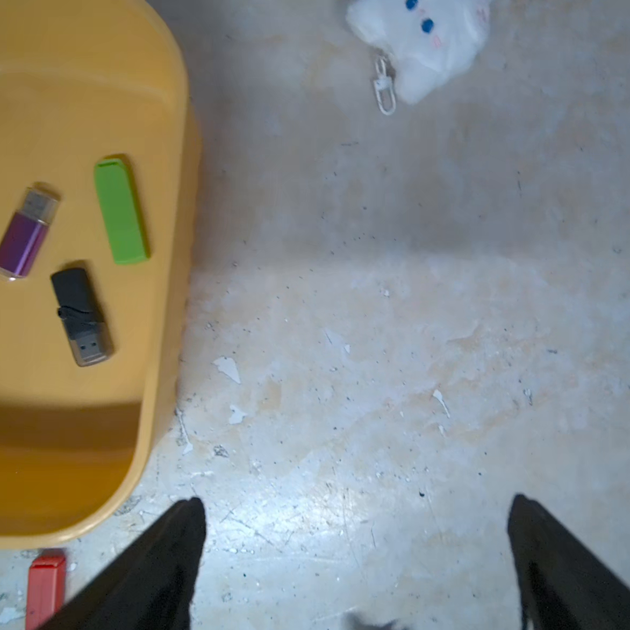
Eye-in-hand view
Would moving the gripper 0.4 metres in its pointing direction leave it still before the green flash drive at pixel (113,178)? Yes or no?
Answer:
No.
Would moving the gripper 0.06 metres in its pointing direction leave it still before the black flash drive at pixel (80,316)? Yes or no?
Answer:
Yes.
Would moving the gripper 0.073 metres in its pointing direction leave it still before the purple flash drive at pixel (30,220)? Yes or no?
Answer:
Yes.
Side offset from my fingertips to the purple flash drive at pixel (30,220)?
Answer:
It comes to 0.186 metres to the left.
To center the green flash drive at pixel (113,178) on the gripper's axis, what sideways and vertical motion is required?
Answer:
Move 0.139 metres to the left and 0.061 metres up to align with the green flash drive at pixel (113,178).
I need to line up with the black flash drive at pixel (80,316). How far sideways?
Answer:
Just about 0.155 metres to the left.
